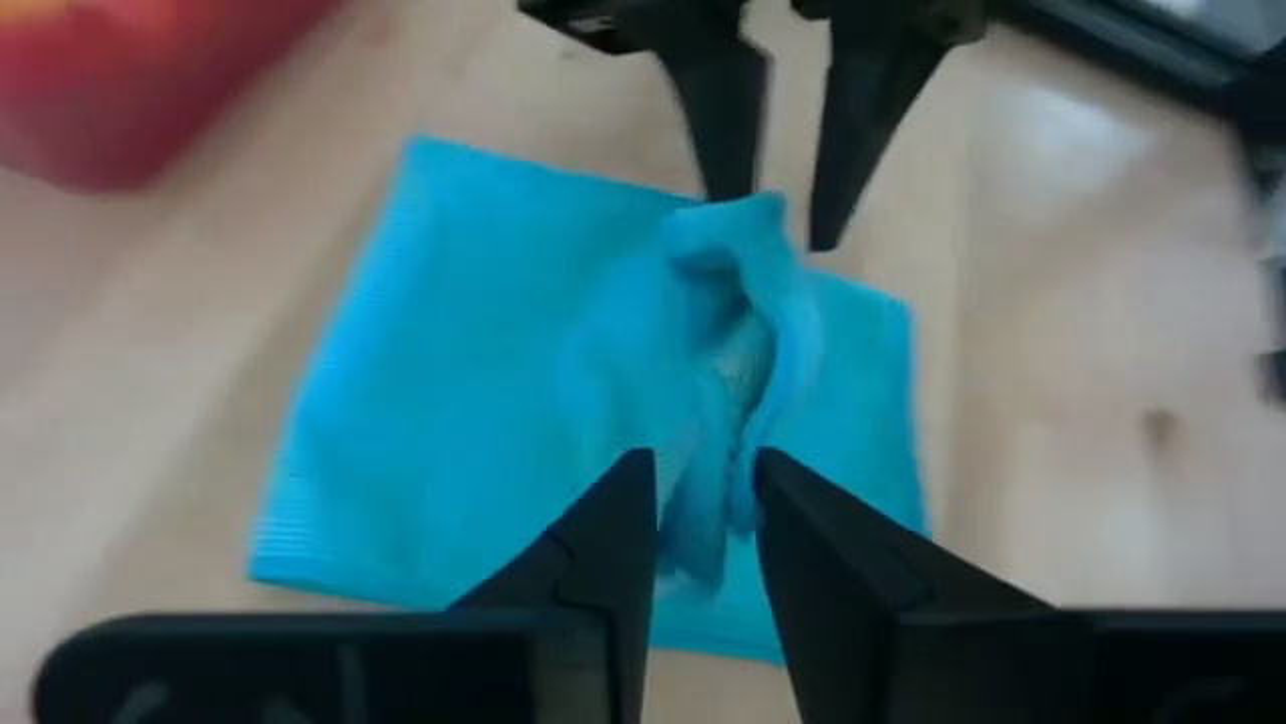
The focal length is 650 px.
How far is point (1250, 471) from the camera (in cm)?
27.9
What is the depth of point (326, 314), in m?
0.209
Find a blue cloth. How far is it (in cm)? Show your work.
Position in the image: (587, 318)
Edges: (316, 356), (913, 454)
Size in pixels = sqrt((913 - 316)**2 + (454 - 356)**2) = 605 px
Real size ~ 20.2 cm
Depth = focal length * real size / size in pixels = 650 * 20.2 / 605 = 21.7 cm
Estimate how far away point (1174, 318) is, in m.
0.314
